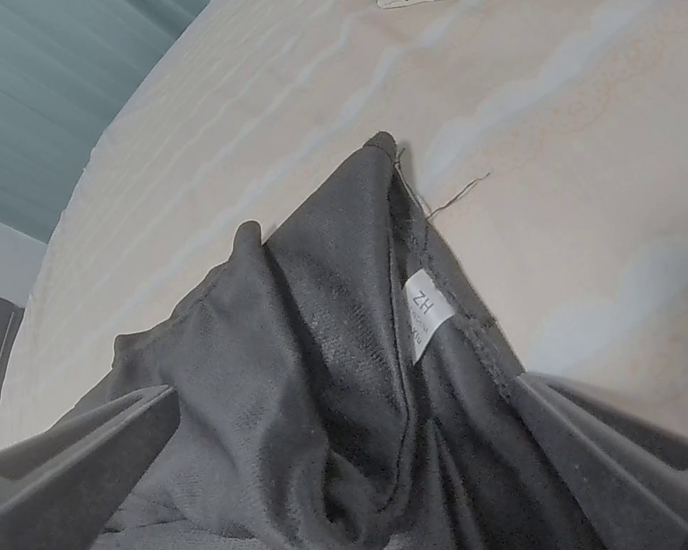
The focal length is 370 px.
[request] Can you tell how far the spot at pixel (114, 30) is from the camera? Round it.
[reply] ~109 centimetres
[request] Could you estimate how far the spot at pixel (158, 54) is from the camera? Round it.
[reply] ~123 centimetres
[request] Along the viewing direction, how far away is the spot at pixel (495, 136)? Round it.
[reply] ~12 centimetres
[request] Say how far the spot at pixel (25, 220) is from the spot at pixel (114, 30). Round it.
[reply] ~145 centimetres
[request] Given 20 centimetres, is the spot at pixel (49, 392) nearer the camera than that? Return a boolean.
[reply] false
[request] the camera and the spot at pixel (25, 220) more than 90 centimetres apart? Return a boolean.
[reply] true
